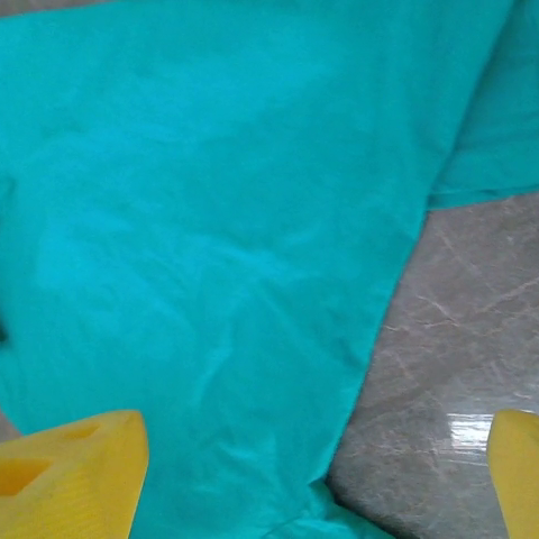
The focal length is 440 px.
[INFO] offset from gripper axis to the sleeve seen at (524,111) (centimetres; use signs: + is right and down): 8, -5
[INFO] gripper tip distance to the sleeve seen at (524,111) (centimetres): 14
